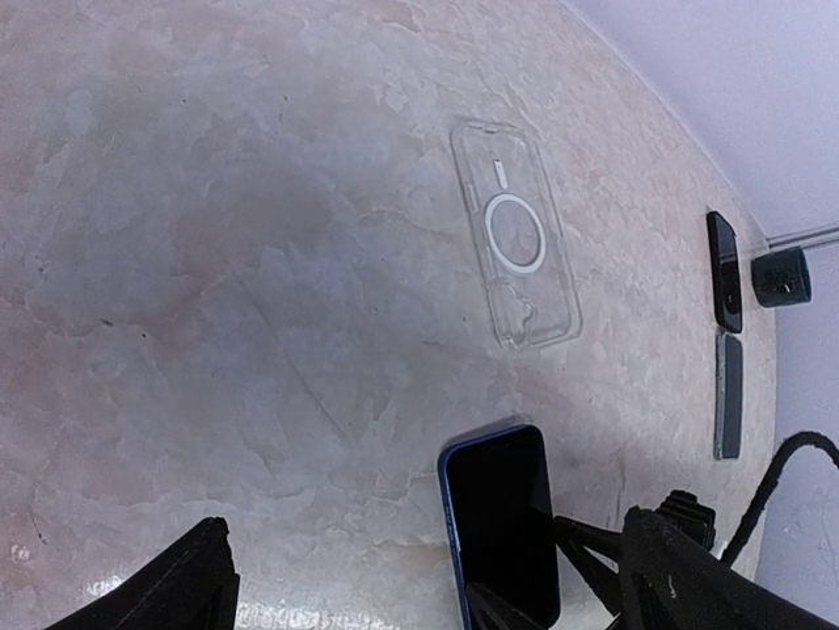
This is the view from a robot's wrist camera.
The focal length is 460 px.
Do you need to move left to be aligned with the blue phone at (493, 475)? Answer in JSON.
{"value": false}
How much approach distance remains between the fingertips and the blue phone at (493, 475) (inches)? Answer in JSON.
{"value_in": 4.9}
